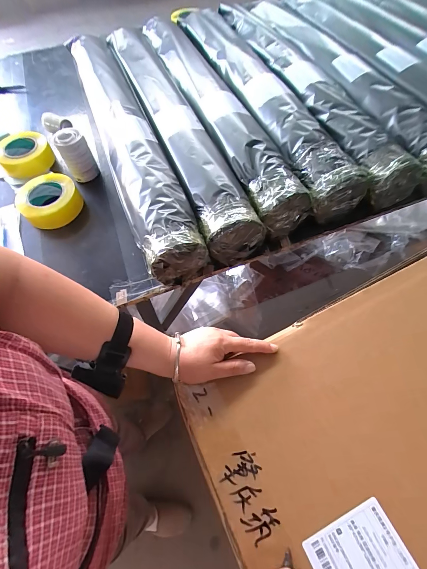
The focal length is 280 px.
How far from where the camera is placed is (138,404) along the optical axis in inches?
48.46

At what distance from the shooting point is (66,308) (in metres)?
0.317

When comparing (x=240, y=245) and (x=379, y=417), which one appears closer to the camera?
(x=379, y=417)

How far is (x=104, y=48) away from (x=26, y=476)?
123.8cm

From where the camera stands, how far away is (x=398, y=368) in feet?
1.250

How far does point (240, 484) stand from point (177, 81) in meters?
0.960

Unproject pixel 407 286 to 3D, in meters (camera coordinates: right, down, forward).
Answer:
(0.310, 0.003, 0.446)

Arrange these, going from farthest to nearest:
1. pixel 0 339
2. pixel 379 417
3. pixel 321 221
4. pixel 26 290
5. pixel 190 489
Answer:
pixel 190 489 > pixel 321 221 > pixel 379 417 > pixel 26 290 > pixel 0 339

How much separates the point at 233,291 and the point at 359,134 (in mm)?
646

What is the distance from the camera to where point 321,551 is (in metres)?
0.306

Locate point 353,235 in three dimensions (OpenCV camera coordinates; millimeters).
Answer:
(581, -203, 1163)

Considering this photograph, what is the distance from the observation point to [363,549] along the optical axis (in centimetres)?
30.4

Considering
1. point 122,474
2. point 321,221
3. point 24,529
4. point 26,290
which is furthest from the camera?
point 321,221

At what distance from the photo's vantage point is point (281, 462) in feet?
1.142

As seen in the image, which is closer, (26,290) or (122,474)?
(26,290)

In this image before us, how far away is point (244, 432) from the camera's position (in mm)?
368

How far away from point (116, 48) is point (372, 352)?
1177 mm

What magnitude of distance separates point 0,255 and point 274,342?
0.356 m

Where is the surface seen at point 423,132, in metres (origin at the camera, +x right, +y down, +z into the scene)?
(0.423, -0.307, 0.562)

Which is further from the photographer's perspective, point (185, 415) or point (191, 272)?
point (191, 272)

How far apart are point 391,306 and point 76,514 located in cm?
45.8

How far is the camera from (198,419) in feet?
1.233

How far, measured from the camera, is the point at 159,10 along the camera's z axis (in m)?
1.002
